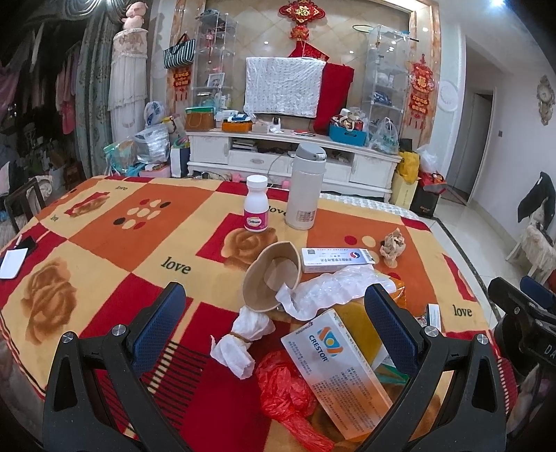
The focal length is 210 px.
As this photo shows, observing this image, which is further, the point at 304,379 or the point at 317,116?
the point at 317,116

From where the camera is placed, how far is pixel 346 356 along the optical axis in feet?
0.497

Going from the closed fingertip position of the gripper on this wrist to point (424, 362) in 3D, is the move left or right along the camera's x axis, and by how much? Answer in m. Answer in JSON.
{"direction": "right", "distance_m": 0.049}

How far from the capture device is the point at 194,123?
1645 millimetres

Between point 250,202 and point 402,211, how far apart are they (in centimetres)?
47.1

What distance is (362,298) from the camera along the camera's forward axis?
191 millimetres

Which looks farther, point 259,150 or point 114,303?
point 259,150

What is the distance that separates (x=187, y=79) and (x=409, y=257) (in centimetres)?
241.6

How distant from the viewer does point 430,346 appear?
0.053 metres

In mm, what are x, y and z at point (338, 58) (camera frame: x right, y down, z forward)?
(614, -1630, 1523)

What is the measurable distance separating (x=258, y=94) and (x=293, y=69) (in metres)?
0.429

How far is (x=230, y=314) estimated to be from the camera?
26.4 centimetres

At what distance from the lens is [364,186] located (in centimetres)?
175.9

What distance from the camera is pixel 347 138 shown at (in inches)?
62.78

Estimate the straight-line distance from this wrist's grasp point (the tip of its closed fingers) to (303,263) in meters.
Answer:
0.216

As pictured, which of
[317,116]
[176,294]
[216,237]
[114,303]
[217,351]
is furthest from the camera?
[317,116]

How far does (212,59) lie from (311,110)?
1089mm

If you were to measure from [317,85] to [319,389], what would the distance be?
7.000 feet

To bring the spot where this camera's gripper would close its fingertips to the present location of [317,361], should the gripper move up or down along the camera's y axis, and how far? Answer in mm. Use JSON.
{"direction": "down", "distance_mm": 85}

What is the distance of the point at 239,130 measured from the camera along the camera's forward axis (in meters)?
1.663

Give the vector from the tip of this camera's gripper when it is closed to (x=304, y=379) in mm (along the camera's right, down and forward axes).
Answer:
(27, 106, 30)

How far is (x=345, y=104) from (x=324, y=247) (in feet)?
6.128

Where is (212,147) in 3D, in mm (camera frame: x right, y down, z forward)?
(-570, -719, 1785)

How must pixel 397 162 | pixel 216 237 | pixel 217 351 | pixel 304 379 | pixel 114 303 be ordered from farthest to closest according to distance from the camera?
pixel 397 162 → pixel 216 237 → pixel 114 303 → pixel 217 351 → pixel 304 379

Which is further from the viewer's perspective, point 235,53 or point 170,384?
point 235,53

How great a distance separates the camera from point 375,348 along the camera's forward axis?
0.161 meters

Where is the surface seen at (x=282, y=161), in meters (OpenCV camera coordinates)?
(0.060, -0.564, 1.770)
